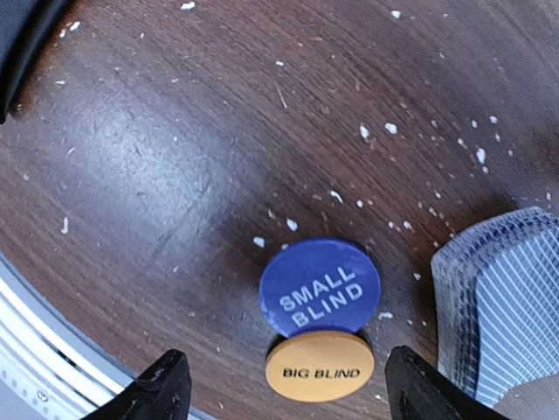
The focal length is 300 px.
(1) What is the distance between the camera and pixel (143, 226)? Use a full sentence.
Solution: The depth of pixel (143, 226) is 105 mm.
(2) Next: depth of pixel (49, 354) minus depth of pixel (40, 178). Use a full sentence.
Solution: In this image, pixel (49, 354) is behind pixel (40, 178) by roughly 29 mm.
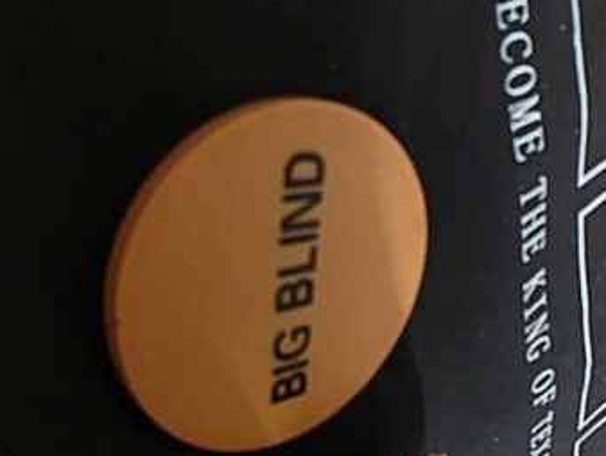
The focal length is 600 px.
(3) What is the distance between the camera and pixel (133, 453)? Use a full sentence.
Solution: The depth of pixel (133, 453) is 75 mm.
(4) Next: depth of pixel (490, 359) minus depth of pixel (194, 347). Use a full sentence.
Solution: In this image, pixel (490, 359) is behind pixel (194, 347) by roughly 41 mm.
